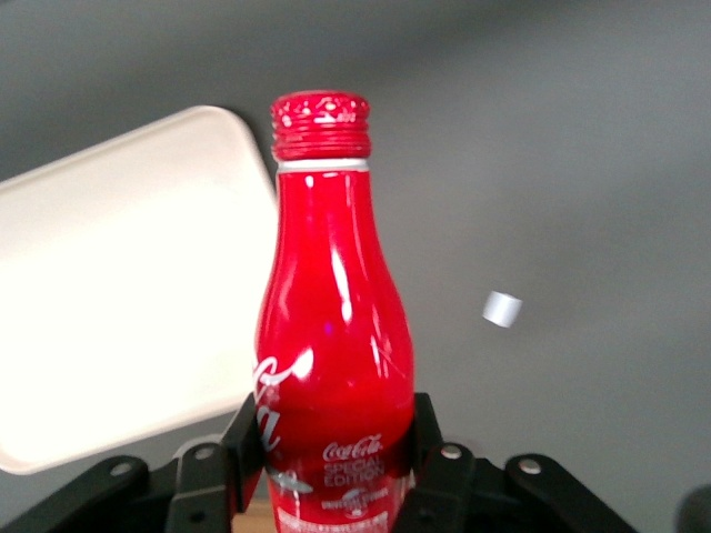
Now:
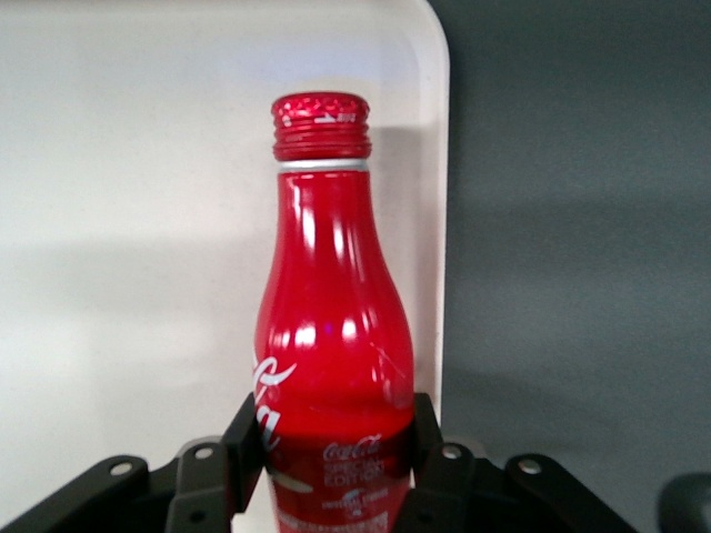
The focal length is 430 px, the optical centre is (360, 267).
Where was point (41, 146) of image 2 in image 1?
[94, 226]
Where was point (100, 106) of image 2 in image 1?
[113, 200]
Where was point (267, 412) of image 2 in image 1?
moved
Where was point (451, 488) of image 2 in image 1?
on the gripper
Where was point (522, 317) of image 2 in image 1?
hidden
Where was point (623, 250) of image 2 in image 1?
hidden
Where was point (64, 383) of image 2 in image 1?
[142, 328]
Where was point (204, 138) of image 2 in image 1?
[162, 198]
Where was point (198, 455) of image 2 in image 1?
on the gripper
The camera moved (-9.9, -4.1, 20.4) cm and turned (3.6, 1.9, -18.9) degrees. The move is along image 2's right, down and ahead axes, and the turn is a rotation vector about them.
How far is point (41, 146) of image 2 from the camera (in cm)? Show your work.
Same point in image 1: (94, 226)
Lens distortion: small
With the camera's turn undone = (94, 226) rotated by (-3.6, -1.9, 18.9) degrees = (101, 165)
Parallax in x = 101 - 41 = 60 px
Pixels from centre = 101 - 360 = -259 px
Depth = (focal length * move right - pixels from centre * move ahead) / parallax = (430 * (-9.9) - (-259) * 20.4) / 60 = (-4257 - (-5283.6)) / 60 = 1026.6 / 60 = 17.1 cm
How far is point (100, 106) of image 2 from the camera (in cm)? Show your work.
Same point in image 1: (113, 200)
Lens distortion: small
With the camera's turn undone = (113, 200) rotated by (-3.6, -1.9, 18.9) degrees = (129, 147)
Parallax in y = 147 - 106 = 41 px
Pixels from centre = 147 - 267 = -120 px
Depth = (focal length * move down - pixels from centre * move ahead) / parallax = (430 * (-4.1) - (-120) * 20.4) / 41 = (-1763 - (-2448)) / 41 = 685 / 41 = 16.7 cm
